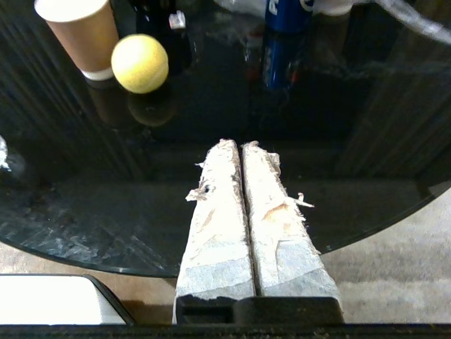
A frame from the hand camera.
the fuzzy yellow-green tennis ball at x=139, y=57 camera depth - 34 cm
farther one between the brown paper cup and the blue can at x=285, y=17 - The blue can
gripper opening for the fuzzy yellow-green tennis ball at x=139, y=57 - 7 cm
